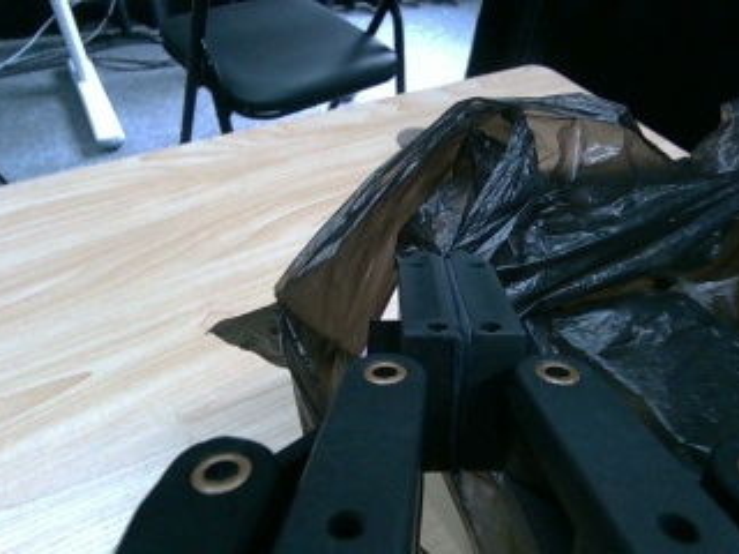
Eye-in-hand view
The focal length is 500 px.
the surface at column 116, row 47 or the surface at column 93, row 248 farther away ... The surface at column 116, row 47
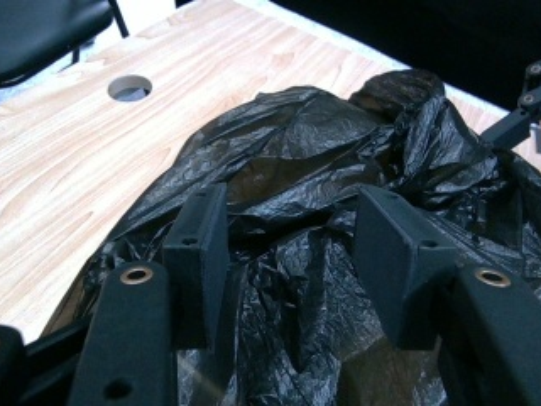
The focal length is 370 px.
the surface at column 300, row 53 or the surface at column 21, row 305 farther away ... The surface at column 300, row 53
